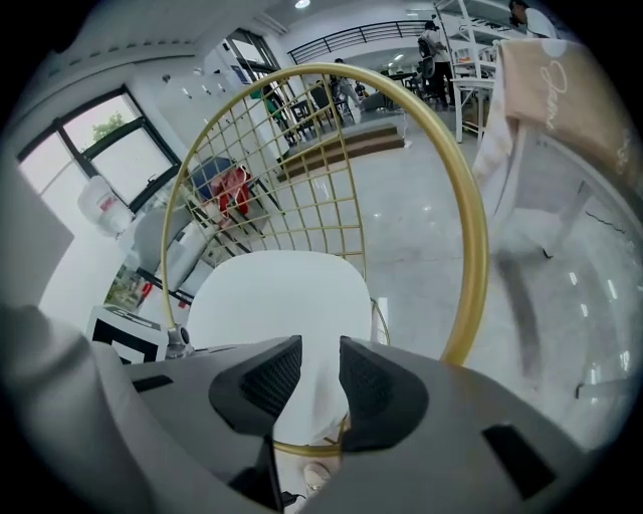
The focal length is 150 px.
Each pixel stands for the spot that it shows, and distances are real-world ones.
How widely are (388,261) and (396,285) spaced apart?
0.133 meters

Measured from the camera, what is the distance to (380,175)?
119.1 cm

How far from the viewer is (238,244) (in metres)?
0.920

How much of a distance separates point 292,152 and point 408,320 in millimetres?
2741

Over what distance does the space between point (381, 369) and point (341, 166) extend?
6.521ft

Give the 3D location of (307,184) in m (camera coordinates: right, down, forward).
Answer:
(-0.148, -0.879, 1.635)

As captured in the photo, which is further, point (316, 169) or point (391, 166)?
point (316, 169)

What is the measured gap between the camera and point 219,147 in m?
1.190

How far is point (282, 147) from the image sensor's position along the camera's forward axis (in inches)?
82.47

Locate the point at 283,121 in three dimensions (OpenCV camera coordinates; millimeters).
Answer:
(-732, -2748, 2339)

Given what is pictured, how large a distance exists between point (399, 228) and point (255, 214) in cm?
144.3

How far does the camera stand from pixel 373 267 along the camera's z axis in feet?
2.326

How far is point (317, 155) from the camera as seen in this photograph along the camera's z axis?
6.306 ft

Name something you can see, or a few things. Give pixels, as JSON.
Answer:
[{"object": "white cushion", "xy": [281, 292]}]

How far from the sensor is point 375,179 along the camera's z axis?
3.871ft

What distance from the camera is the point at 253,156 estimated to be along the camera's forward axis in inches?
63.15

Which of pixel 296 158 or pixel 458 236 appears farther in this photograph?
pixel 296 158

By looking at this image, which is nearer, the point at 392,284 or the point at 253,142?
the point at 392,284
